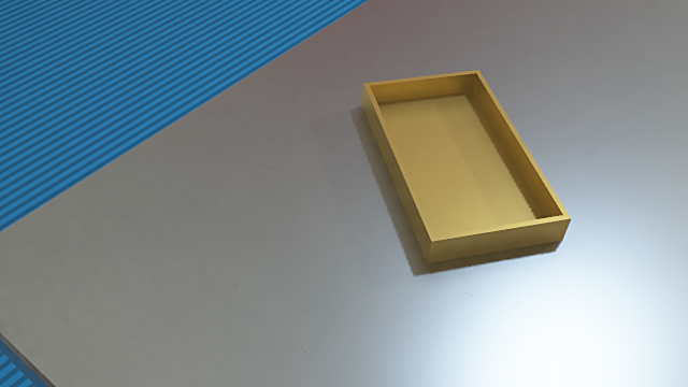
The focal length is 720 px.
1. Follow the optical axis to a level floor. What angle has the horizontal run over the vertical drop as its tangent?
44 deg
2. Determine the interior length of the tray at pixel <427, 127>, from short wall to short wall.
150 mm
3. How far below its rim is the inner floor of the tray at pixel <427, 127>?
17 mm
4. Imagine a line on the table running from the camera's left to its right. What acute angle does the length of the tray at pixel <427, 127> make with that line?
76 deg
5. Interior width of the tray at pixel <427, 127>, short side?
85 mm
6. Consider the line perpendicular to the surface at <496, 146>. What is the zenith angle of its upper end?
0 deg
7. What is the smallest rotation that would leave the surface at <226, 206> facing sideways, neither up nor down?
90 deg
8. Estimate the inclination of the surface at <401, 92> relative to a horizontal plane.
90 deg
